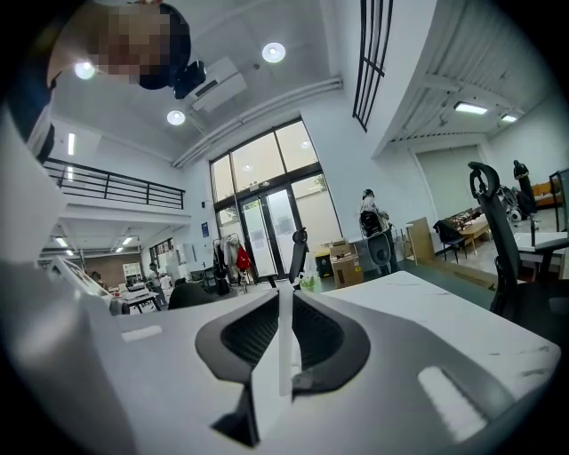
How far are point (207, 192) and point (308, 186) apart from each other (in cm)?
310.3

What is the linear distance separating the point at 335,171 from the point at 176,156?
5481mm

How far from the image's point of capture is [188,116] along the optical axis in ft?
8.771

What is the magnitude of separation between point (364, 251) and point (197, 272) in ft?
14.484

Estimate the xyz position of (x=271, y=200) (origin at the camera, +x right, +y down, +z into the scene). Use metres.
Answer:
(-0.396, -0.687, 3.571)

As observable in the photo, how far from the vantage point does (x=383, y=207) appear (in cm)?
246.0

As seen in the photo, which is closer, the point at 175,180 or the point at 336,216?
the point at 336,216

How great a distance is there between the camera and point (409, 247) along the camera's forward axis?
2.067 meters

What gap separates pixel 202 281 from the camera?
339.0 cm

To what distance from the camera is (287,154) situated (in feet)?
11.248

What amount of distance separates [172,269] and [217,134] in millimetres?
4736

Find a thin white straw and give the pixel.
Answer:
(284, 338)

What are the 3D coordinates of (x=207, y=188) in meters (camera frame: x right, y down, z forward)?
(-2.525, -1.188, 3.869)

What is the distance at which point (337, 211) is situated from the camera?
2.826 m

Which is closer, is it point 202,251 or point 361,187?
point 361,187

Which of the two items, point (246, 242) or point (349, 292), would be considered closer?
point (349, 292)

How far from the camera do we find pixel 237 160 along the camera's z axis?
3.919 meters

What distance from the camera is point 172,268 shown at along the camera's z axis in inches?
145.88
